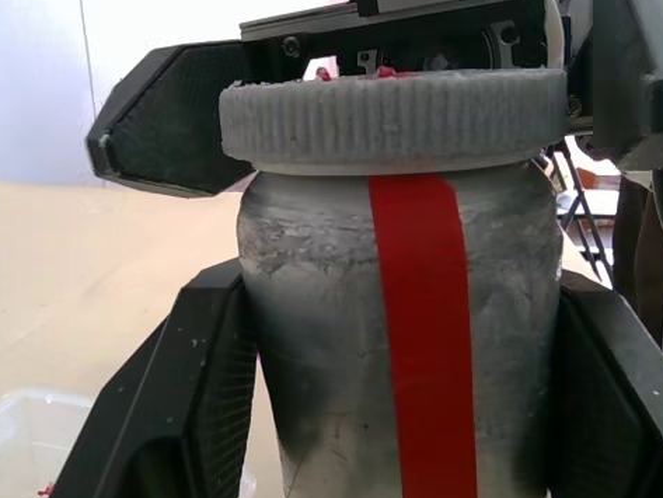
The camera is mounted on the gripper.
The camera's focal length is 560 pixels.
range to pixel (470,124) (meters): 0.064
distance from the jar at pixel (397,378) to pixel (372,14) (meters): 0.085
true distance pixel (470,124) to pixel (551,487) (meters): 0.054
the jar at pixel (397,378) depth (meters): 0.070
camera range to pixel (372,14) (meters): 0.121
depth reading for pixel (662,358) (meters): 0.065
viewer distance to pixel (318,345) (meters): 0.073
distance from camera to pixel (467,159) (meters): 0.065
